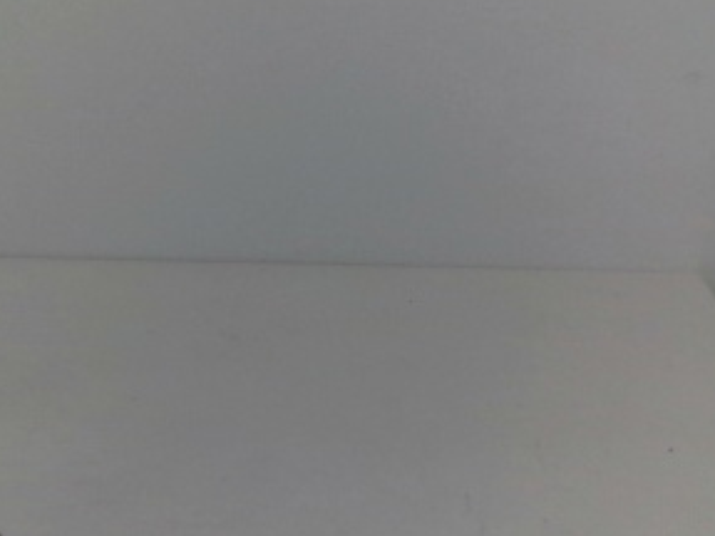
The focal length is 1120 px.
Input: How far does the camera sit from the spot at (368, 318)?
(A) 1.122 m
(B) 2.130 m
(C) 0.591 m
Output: (C) 0.591 m
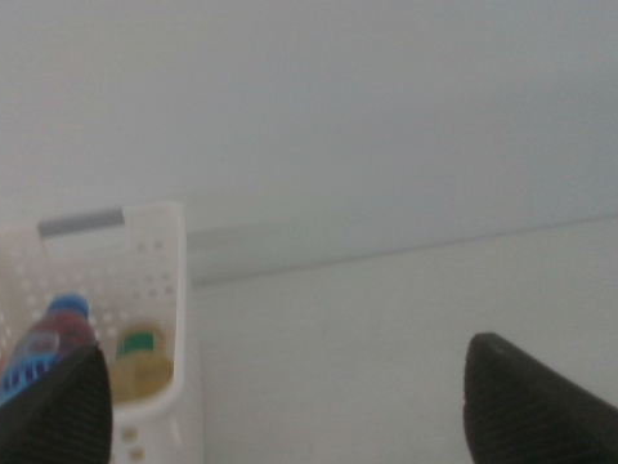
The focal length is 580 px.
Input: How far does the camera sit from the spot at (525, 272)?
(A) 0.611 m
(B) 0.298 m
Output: (A) 0.611 m
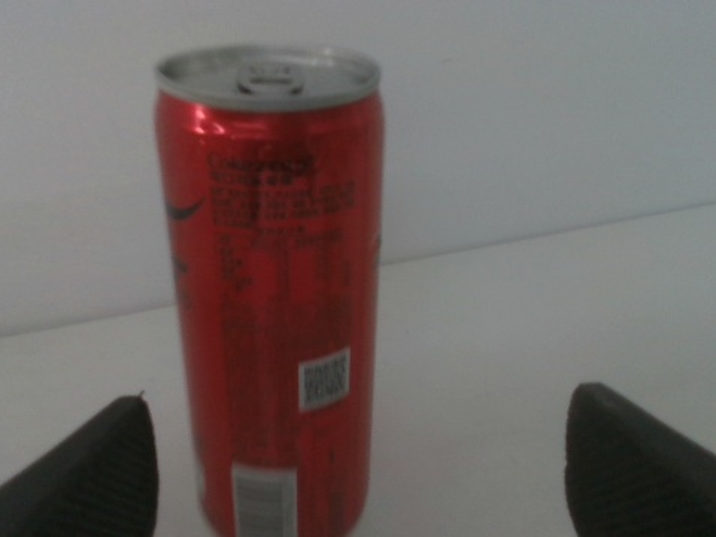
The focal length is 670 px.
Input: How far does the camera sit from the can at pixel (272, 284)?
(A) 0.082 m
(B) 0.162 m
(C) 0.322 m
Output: (B) 0.162 m
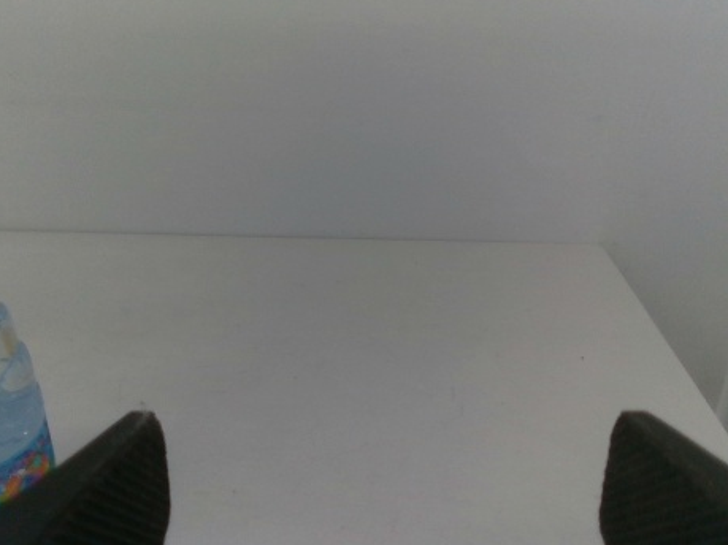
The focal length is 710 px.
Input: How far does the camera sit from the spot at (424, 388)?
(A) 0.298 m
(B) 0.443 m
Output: (B) 0.443 m
